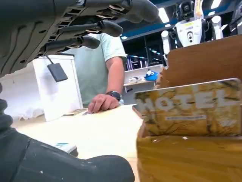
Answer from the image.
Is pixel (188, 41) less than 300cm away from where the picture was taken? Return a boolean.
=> true
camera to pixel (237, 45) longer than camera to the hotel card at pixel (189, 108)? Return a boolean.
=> true
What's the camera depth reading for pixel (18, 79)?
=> It's roughly 89.4cm from the lens.
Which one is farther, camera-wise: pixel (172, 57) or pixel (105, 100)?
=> Looks like pixel (105, 100).
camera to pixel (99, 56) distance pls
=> Depth: 91.7cm.
